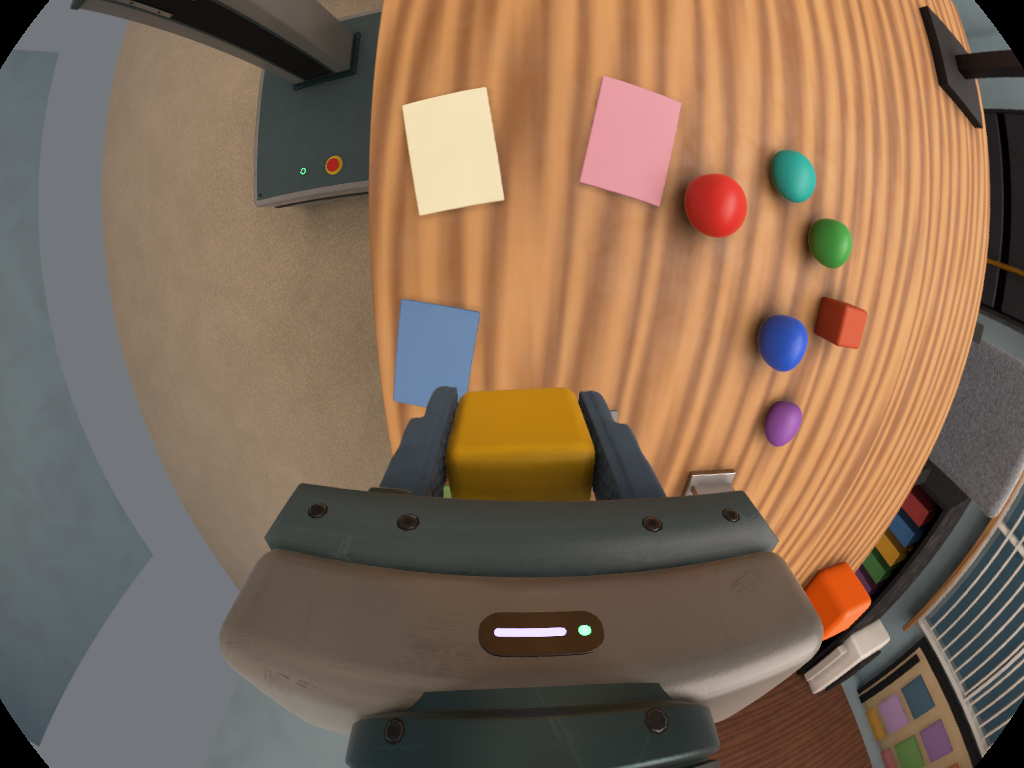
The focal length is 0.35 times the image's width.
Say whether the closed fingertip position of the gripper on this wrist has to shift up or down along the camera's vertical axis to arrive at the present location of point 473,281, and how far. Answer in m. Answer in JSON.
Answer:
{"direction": "up", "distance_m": 0.105}

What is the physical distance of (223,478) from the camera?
1.467 metres

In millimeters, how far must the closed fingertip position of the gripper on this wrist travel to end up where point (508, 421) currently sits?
32

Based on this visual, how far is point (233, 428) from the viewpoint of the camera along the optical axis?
1.321 m

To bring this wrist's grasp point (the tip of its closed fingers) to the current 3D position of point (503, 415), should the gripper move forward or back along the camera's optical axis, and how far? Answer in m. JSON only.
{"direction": "back", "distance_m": 0.027}

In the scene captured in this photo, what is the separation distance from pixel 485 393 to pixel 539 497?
5.2 cm

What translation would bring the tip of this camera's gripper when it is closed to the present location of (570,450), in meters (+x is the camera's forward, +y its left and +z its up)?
(-0.048, -0.016, -0.011)

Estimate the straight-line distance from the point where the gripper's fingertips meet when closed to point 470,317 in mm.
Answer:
189

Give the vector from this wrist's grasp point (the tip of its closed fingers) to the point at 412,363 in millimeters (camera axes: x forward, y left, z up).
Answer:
(190, 102, 32)

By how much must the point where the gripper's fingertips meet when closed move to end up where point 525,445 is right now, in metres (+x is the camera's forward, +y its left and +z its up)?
(-0.046, -0.002, -0.009)

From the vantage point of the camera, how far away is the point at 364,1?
630 mm

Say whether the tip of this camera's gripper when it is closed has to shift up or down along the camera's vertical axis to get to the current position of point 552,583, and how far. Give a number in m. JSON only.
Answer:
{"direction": "down", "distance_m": 0.023}

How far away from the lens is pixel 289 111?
1.987 feet

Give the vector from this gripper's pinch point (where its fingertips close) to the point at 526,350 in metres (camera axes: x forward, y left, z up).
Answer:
(0.186, -0.011, 0.043)

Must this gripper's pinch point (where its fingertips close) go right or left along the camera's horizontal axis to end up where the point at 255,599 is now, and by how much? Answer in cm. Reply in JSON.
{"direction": "left", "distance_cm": 4.6}

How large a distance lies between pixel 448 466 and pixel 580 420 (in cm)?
5.0

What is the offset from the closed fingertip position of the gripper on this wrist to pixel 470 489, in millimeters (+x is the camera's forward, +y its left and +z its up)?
(-44, 17, -25)

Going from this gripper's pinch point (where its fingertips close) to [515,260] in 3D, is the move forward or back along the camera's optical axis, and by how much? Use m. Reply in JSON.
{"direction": "forward", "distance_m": 0.150}

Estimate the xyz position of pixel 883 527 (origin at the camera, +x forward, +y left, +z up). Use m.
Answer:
(0.501, -0.915, -0.353)

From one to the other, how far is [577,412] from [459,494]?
54mm
